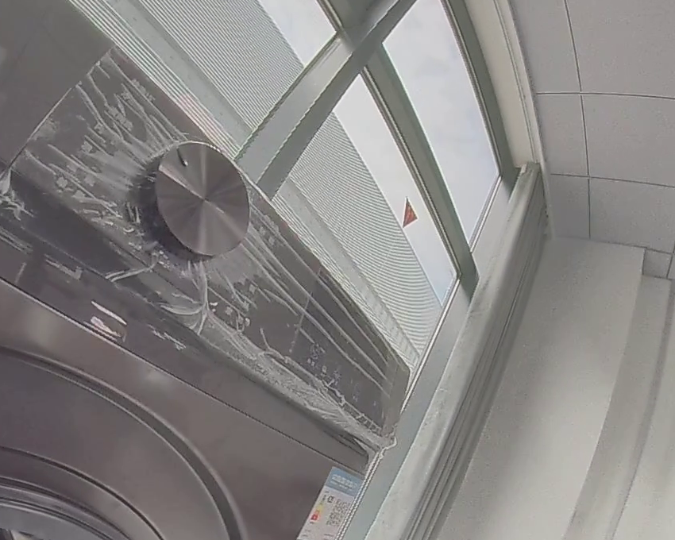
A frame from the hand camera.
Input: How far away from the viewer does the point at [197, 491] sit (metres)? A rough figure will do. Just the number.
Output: 0.22
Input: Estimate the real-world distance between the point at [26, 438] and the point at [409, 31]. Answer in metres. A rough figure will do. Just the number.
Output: 1.93
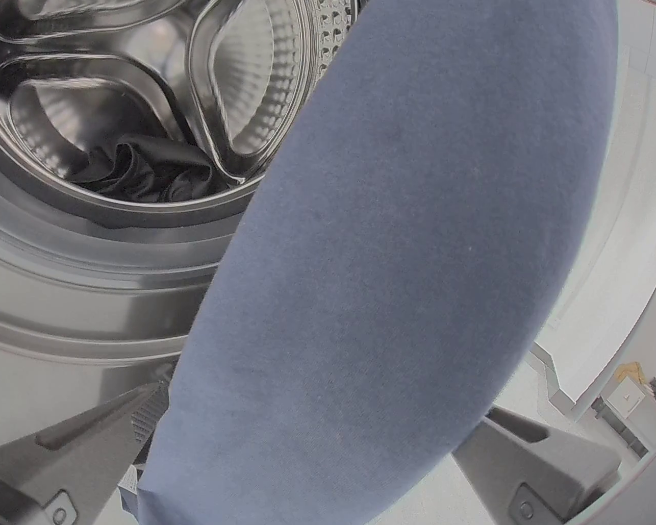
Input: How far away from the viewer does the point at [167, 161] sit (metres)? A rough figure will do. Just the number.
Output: 0.22
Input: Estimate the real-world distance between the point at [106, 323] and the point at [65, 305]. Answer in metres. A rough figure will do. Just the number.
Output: 0.03
